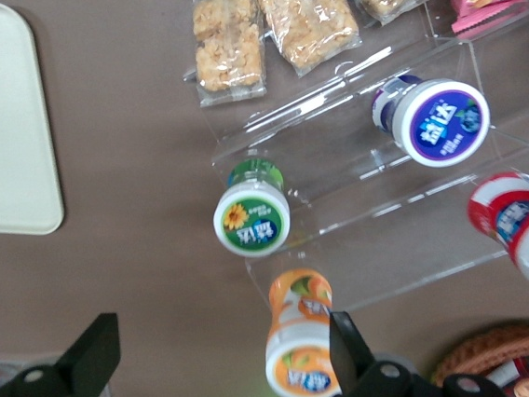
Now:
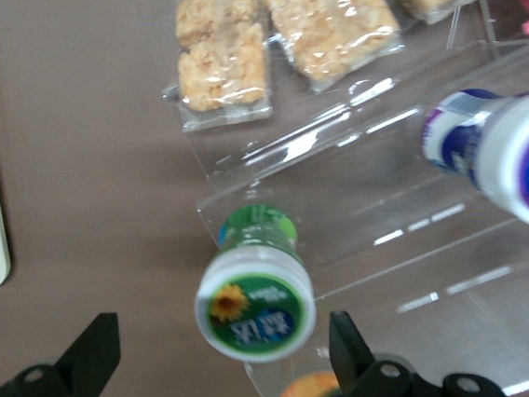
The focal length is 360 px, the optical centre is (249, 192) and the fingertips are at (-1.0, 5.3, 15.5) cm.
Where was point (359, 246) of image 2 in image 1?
[329, 191]
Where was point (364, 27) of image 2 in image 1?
[333, 28]
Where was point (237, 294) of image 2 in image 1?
[240, 210]
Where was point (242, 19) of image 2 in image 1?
[243, 20]
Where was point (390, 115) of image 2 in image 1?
[350, 93]
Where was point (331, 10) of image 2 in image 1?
[309, 14]
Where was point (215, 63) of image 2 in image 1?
[224, 55]
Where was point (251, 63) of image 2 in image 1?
[250, 55]
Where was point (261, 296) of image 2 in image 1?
[255, 211]
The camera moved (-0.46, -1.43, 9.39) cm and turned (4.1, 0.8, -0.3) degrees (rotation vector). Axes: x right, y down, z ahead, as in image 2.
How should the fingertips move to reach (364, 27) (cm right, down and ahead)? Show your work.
In image 1: (333, 28)
Lens distortion: small
Corrected for the turn = (333, 28) rotated by (-4.1, -0.8, 0.3) degrees = (326, 59)
Disparity in x = 326 - 364 = -38 px
Pixels from centre = 326 - 249 = 77 px
Depth = (focal length · move right - pixels from centre · move ahead) / disparity = (360 · (-0.46) - 77 · 9.39) / (-38) = (-165.6 - 723.03) / (-38) = -888.63 / (-38) = 23.4 cm
Right of the camera = (x - centre x) · depth / focal length = (364 - 249) · 23.4 / 360 = 7.5 cm
Down from the camera = (y - centre y) · depth / focal length = (27 - 192) · 23.4 / 360 = -10.7 cm
Offset = (right, down, depth) - fingertips = (7.5, -10.7, 23.4) - (-1.0, 5.3, 15.5) = (8.5, -16.0, 7.9) cm
Between the fingers? no
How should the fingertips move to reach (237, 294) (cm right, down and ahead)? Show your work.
In image 1: (240, 210)
Lens distortion: small
Corrected for the turn = (240, 210) rotated by (-4.1, -0.8, 0.3) degrees = (235, 236)
Disparity in y = 236 - 294 = -58 px
Pixels from centre = 236 - 192 = 44 px
Depth = (focal length · move down - pixels from centre · move ahead) / disparity = (360 · (-1.43) - 44 · 9.39) / (-58) = (-514.8 - 413.16) / (-58) = -927.96 / (-58) = 16.0 cm
Right of the camera = (x - centre x) · depth / focal length = (237 - 249) · 16.0 / 360 = -0.5 cm
Down from the camera = (y - centre y) · depth / focal length = (294 - 192) · 16.0 / 360 = 4.5 cm
Offset = (right, down, depth) - fingertips = (-0.5, 4.5, 16.0) - (-1.0, 5.3, 15.5) = (0.5, -0.8, 0.5) cm
Between the fingers? maybe
